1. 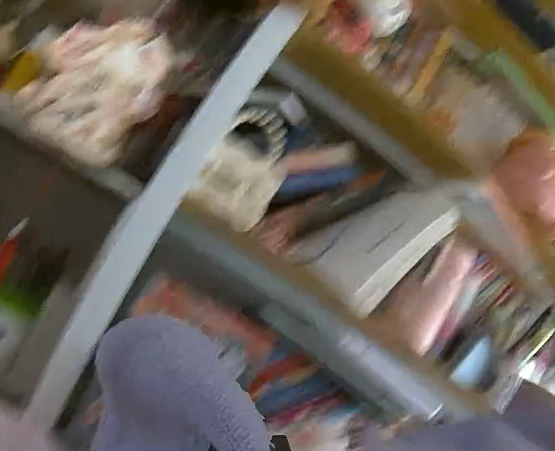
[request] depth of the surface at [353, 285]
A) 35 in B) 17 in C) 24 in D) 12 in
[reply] C) 24 in
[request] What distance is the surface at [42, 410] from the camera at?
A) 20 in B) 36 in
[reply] A) 20 in
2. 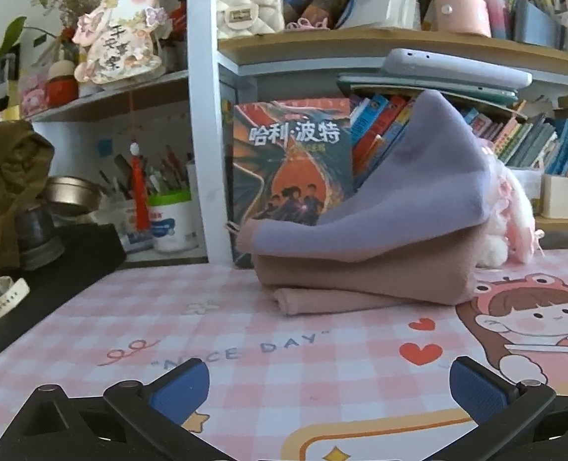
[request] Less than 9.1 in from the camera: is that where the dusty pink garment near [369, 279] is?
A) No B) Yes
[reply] A) No
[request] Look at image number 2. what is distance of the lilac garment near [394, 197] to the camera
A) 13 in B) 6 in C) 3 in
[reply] A) 13 in
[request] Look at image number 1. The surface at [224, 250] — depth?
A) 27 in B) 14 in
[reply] A) 27 in
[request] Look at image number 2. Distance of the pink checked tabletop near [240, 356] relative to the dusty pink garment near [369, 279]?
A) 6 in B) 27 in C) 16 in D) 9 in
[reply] A) 6 in
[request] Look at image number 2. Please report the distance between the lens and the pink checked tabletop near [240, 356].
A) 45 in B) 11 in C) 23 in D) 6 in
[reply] B) 11 in
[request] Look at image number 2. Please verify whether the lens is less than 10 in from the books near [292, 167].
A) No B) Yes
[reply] A) No
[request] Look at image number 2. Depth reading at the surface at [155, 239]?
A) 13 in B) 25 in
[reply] B) 25 in
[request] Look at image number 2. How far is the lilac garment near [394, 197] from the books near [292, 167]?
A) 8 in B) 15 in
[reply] A) 8 in
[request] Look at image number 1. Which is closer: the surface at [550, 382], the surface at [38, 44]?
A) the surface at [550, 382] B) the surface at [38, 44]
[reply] B) the surface at [38, 44]
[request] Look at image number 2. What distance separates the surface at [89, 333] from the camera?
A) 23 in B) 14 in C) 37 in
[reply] B) 14 in
